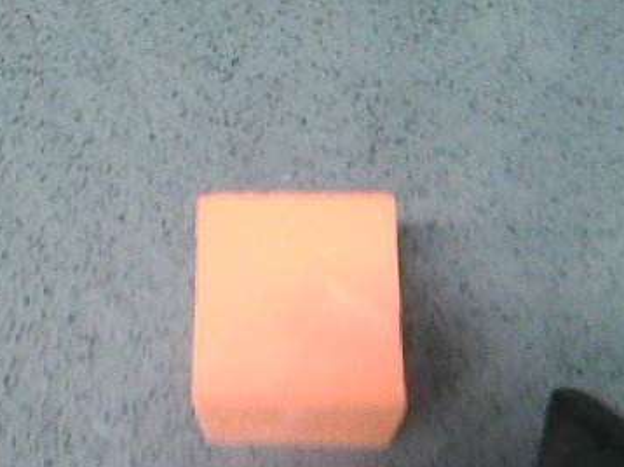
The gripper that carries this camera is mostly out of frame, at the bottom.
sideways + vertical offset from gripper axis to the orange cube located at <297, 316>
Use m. 0.01 to the right, then 0.04 down
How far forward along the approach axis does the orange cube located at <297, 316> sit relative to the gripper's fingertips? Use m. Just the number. 0.12
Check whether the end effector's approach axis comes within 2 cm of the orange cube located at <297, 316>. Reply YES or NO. NO
